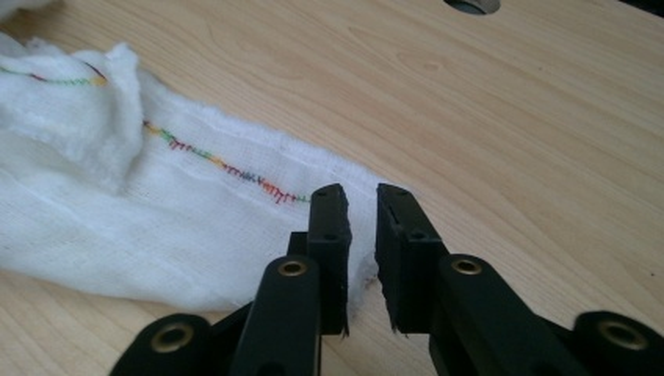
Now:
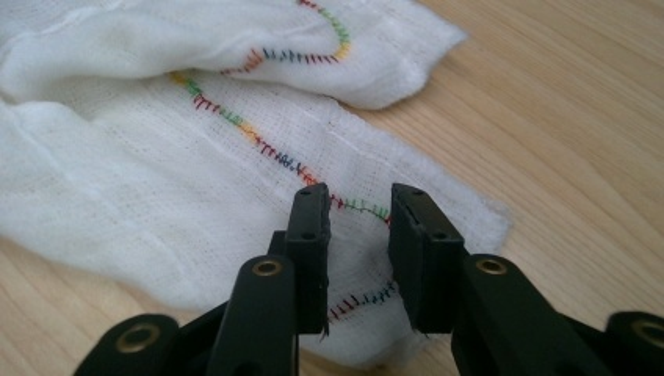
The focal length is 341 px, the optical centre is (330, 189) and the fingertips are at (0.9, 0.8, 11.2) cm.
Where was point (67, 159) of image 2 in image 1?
[85, 213]
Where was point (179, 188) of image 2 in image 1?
[175, 218]
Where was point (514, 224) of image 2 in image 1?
[448, 241]
